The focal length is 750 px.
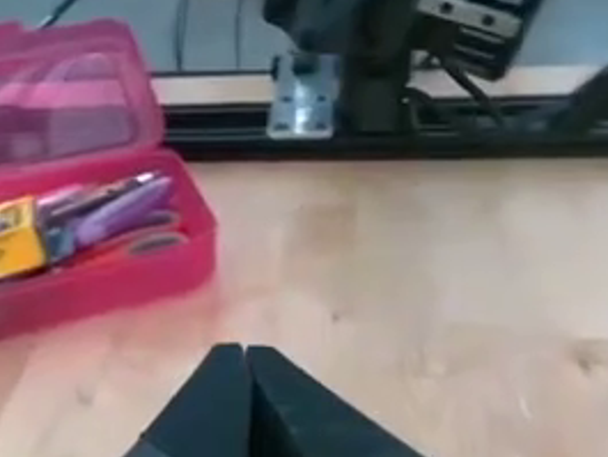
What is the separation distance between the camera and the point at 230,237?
20.18 inches

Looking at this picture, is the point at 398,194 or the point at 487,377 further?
the point at 398,194

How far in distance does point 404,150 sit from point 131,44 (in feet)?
0.748

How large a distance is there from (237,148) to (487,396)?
0.975 ft

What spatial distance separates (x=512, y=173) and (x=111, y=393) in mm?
338

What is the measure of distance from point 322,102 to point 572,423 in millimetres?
343

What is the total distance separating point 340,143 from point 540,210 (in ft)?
0.504

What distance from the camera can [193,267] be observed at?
1.497 ft

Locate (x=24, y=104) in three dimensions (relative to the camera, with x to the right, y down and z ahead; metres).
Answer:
(-0.214, -0.096, 0.547)

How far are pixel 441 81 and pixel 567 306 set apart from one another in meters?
0.284

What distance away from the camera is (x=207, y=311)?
44.5 centimetres

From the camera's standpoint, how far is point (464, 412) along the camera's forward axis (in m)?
0.379

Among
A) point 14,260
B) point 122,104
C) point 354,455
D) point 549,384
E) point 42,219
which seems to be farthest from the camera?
point 122,104

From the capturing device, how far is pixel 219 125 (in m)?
0.627

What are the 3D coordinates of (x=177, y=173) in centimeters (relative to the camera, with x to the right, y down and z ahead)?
(-8.9, -3.8, 51.4)

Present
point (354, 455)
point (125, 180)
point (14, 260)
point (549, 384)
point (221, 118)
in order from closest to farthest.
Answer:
point (354, 455) → point (549, 384) → point (14, 260) → point (125, 180) → point (221, 118)

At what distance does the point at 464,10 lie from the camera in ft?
1.250

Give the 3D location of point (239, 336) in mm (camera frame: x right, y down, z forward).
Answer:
(-38, 62, 427)

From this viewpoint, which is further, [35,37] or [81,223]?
[35,37]

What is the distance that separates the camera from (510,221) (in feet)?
1.709

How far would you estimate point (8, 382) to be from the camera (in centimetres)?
39.4

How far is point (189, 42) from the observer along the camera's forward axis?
3102 mm
